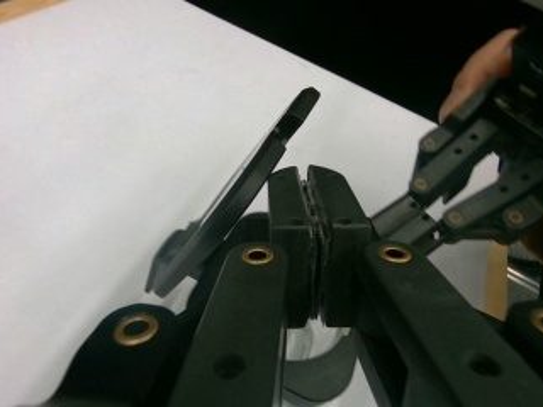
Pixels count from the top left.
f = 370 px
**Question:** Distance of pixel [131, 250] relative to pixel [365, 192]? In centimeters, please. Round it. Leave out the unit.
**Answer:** 20

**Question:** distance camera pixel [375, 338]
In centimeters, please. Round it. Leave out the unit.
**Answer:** 8

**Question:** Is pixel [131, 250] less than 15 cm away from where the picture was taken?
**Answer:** No.

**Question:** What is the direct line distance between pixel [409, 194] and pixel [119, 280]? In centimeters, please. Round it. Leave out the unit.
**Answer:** 18

